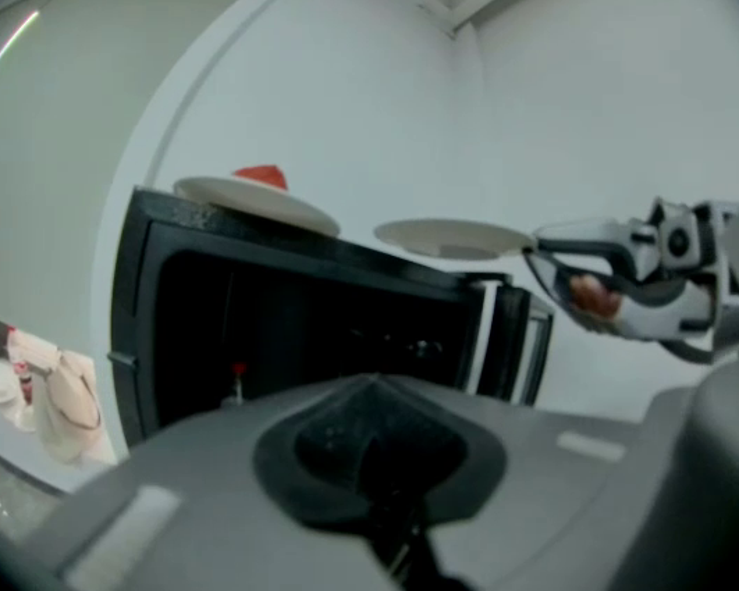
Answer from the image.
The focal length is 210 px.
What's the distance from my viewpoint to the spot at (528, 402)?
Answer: 454mm.
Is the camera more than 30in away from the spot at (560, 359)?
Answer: no
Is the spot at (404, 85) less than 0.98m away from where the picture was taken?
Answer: yes
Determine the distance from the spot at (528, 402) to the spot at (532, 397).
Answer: They're about 18mm apart.
